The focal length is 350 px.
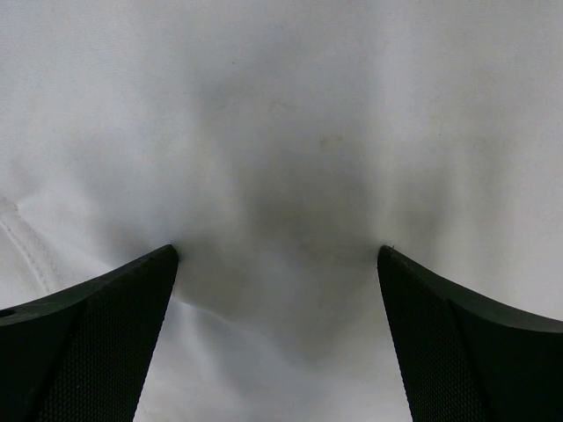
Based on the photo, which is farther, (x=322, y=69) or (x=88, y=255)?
(x=88, y=255)

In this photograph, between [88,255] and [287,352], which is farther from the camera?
[287,352]

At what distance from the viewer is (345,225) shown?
14.3 cm

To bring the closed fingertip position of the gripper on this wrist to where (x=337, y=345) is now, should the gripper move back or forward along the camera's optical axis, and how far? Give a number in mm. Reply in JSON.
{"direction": "forward", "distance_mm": 25}

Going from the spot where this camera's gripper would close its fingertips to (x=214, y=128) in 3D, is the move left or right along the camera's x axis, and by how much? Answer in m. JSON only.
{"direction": "left", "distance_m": 0.021}

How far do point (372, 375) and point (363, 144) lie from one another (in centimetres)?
12.8

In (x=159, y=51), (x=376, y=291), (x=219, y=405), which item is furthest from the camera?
(x=219, y=405)

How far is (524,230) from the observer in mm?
146

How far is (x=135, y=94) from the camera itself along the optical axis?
11.9 centimetres

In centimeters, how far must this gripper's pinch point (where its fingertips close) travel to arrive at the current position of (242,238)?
1.6

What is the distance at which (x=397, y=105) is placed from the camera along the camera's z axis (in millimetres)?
122

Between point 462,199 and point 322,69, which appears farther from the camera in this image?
point 462,199

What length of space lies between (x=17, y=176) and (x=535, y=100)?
195 mm

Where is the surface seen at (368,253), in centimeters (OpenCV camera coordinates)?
(3.4, 2.0, 14.9)

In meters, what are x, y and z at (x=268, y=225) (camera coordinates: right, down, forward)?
(-0.008, 0.007, 0.143)

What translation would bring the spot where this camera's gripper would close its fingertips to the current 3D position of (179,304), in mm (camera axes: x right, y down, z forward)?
(-45, 26, 11)

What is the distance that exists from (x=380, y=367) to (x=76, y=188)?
6.59 inches

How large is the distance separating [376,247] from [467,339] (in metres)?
0.076

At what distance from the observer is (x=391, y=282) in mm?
127

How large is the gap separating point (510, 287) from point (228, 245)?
0.132 meters

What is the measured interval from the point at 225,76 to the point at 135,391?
108 mm

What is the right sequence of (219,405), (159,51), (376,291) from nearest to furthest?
(159,51) → (376,291) → (219,405)

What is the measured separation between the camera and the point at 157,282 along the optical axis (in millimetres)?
127

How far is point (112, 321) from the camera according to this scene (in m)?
0.095

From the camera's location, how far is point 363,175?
0.134 m

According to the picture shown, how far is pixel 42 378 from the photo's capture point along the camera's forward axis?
0.069 m

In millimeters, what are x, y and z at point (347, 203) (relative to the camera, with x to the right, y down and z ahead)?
(23, -2, 139)
